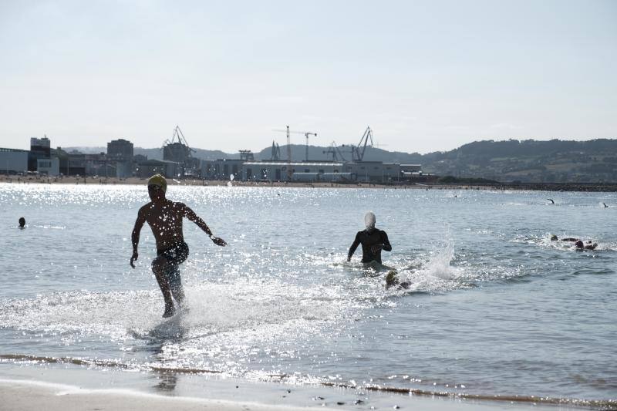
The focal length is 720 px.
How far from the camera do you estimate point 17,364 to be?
8.66 m

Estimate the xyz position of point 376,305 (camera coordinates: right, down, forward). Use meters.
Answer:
(1.30, 1.91, 13.79)

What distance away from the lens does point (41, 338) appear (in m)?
10.3

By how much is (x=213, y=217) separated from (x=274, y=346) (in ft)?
193

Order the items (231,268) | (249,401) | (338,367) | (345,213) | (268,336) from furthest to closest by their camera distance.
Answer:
(345,213) > (231,268) > (268,336) > (338,367) > (249,401)

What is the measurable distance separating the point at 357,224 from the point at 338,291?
127ft

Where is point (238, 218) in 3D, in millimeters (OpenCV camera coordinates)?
(-6195, 1164, 64312)

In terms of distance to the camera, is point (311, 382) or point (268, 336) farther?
point (268, 336)

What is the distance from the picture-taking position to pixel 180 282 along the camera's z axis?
11.2 m

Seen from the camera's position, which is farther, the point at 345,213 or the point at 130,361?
the point at 345,213

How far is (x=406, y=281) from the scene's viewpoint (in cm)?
1647

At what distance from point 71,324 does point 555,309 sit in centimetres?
875

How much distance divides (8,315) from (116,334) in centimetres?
262

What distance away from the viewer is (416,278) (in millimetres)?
17734

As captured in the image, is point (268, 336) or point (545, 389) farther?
point (268, 336)

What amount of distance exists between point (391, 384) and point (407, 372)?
60 centimetres

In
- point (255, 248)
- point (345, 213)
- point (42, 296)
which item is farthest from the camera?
point (345, 213)

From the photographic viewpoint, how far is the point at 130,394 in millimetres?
7125

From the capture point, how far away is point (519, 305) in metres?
14.2

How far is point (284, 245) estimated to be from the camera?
31844mm

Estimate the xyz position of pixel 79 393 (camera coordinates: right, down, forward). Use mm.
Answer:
(-2256, 1851, 7125)

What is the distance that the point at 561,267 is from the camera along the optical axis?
71.0 feet

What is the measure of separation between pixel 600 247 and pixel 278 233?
59.7 feet
